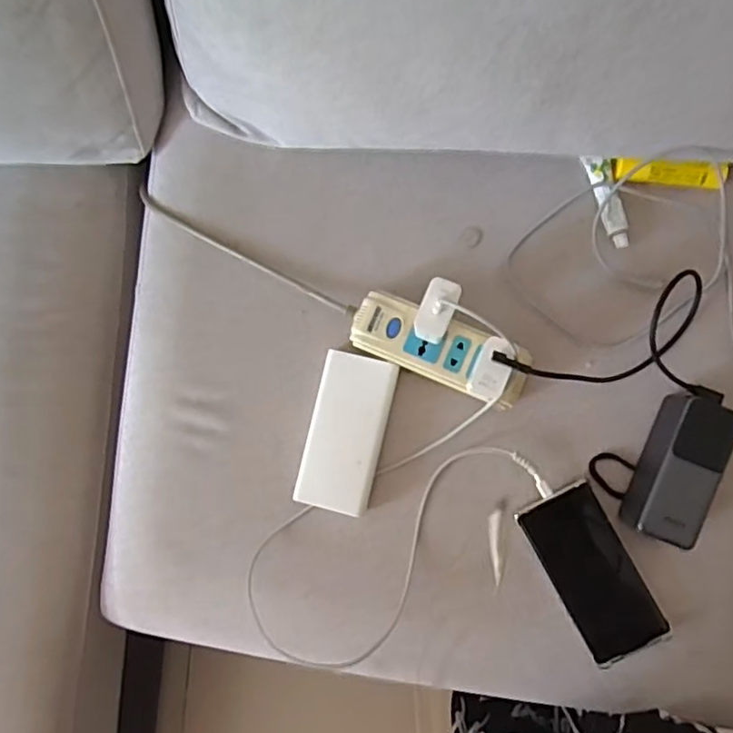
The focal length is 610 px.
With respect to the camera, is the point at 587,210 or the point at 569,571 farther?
the point at 569,571

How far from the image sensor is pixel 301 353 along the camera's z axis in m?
0.624

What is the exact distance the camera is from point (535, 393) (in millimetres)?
590

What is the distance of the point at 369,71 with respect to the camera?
19.72 inches

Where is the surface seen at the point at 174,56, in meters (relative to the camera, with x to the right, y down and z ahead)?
(-0.191, -0.309, 0.614)

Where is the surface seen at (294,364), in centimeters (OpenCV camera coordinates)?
(-7.3, -0.2, 62.5)

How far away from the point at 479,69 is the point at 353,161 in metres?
0.175

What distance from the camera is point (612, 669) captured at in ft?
1.899

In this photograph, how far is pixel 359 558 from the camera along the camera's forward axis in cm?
60.6

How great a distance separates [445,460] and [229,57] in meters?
0.423

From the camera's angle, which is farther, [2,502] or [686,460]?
[2,502]

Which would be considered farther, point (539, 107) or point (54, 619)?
point (54, 619)

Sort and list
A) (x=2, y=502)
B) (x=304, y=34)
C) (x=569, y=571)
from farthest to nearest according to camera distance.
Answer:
1. (x=569, y=571)
2. (x=2, y=502)
3. (x=304, y=34)

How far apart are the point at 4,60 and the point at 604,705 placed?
807 mm

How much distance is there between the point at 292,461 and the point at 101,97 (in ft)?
1.306

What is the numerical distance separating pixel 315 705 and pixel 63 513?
0.757m

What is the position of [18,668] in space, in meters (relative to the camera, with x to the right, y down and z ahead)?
(-0.363, 0.316, 0.643)

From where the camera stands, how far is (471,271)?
602mm

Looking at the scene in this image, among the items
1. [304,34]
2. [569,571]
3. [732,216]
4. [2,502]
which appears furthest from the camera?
[569,571]

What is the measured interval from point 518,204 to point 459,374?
0.180 meters

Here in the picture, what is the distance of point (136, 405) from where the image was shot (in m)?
0.658

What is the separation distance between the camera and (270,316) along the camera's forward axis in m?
0.630

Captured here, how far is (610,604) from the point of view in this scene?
725 mm
